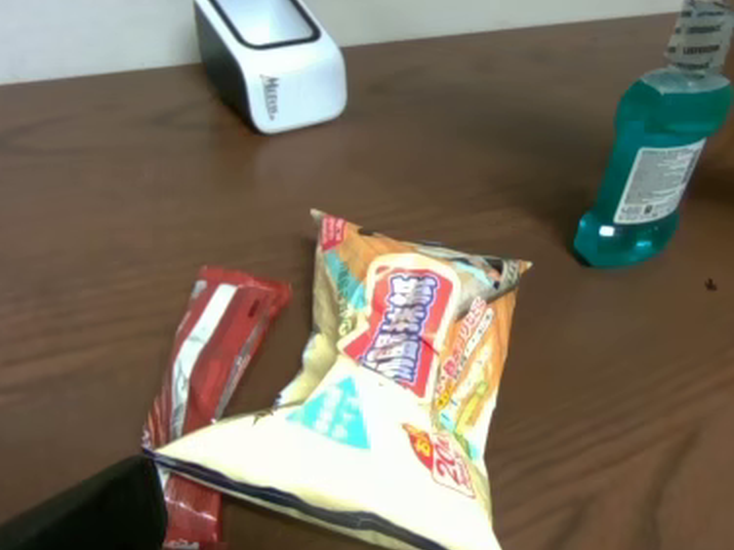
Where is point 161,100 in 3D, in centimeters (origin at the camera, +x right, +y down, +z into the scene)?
(-17.3, -14.9, 57.0)

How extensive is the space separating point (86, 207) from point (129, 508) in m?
0.388

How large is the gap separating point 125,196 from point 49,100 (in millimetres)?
163

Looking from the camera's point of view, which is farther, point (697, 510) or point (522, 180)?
point (522, 180)

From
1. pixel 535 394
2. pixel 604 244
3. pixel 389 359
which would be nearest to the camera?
pixel 389 359

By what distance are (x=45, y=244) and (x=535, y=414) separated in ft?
1.017

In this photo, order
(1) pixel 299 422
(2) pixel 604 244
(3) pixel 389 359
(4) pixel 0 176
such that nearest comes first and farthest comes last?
(1) pixel 299 422 → (3) pixel 389 359 → (2) pixel 604 244 → (4) pixel 0 176

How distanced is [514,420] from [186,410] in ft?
0.526

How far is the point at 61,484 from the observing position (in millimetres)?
292

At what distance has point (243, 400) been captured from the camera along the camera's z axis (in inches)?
12.99

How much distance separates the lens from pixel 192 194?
46.5 centimetres

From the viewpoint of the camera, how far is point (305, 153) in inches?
20.47

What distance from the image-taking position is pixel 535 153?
21.33 inches

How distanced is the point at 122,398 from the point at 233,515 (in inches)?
3.45

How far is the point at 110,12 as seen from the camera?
58.0 centimetres

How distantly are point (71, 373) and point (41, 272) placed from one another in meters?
0.087

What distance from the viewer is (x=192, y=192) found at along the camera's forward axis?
18.38 inches

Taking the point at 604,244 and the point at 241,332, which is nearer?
the point at 241,332

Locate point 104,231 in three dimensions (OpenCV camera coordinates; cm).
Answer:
(-16.4, -2.8, 42.9)

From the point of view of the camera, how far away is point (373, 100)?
601mm

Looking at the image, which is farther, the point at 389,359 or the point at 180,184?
the point at 180,184

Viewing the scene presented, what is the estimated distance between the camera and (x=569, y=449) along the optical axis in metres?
0.310

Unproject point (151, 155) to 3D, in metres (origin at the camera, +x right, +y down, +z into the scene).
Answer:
(-0.159, -0.090, 0.503)
